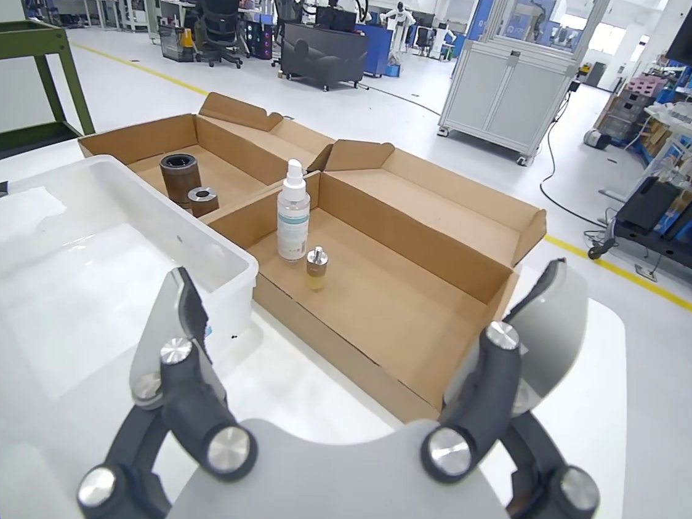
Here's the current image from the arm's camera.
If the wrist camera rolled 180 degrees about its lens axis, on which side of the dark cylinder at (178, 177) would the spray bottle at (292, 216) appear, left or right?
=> Left.
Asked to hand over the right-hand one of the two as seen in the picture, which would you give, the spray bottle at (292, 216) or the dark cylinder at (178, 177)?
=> The spray bottle.
